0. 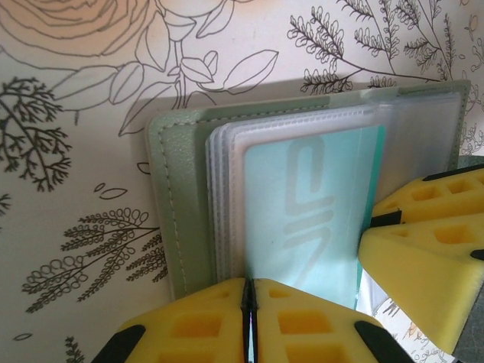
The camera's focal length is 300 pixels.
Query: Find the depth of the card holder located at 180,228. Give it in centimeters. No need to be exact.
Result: 8 centimeters
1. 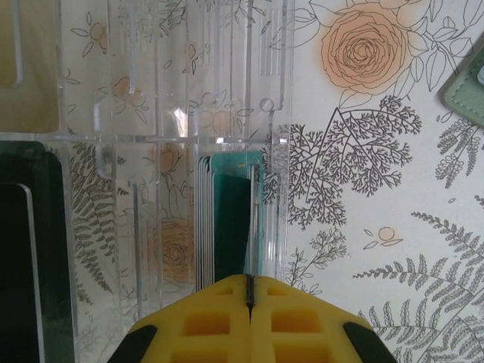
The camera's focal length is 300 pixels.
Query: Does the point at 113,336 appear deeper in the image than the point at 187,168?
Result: yes
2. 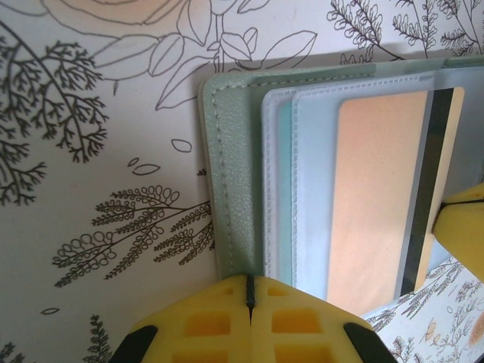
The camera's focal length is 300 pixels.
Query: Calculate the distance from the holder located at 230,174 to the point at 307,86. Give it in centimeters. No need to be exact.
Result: 3 centimeters
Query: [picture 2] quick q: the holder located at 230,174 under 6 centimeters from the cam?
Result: no
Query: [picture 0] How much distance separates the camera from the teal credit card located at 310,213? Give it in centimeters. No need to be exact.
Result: 10 centimeters
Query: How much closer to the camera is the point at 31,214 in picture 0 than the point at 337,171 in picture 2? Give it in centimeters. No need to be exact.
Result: 3 centimeters
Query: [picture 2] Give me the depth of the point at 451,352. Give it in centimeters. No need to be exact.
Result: 24 centimeters
